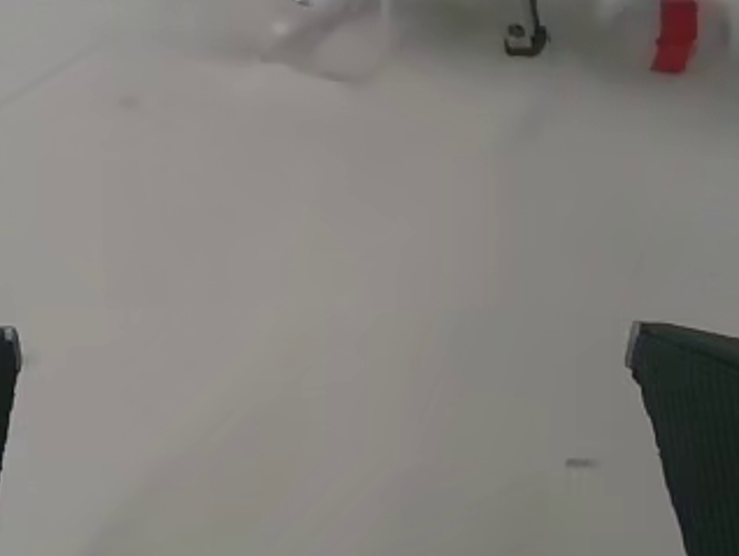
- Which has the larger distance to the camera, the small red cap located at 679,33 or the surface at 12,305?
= small red cap located at 679,33
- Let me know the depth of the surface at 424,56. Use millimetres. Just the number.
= 344
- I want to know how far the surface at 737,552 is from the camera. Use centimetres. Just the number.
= 8.7
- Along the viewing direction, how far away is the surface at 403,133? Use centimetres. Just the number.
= 30.9
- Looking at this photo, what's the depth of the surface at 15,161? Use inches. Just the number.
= 11.6
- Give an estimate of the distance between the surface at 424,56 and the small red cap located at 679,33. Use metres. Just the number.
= 0.090
